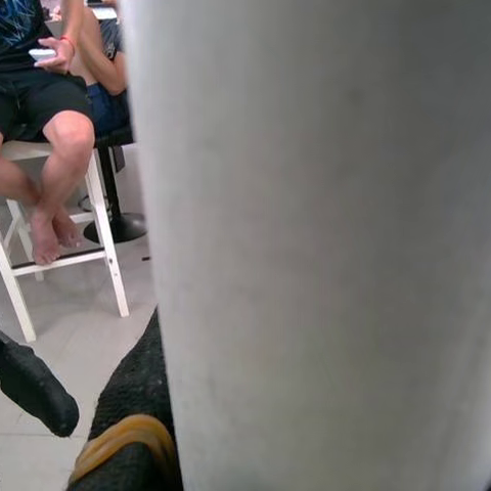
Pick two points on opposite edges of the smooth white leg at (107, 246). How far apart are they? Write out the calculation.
Physical size ≈ 45.5 cm
Edges: (90, 162), (121, 316)
Size in pixels = sqrt((121 - 90)^2 + (316 - 162)^2) = 157 px
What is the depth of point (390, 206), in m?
0.047
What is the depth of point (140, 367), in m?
0.070
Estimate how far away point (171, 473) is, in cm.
6.7
